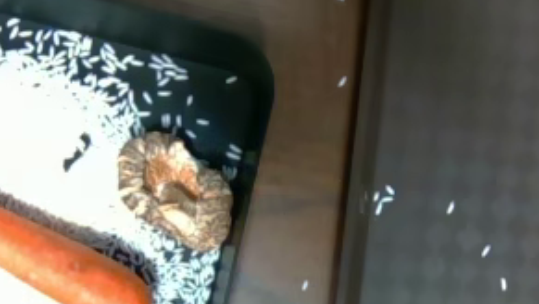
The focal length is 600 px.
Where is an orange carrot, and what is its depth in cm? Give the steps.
Pixel: (62, 266)
Edges: (0, 265), (24, 219)
Size in the image = sqrt((24 - 0)^2 + (265 - 219)^2) = 52 px
True size: about 2.4 cm
Depth = focal length * true size / size in the image = 600 * 2.4 / 52 = 27.7 cm
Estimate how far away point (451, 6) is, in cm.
31.5
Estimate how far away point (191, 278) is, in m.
0.306
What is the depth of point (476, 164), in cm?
32.1
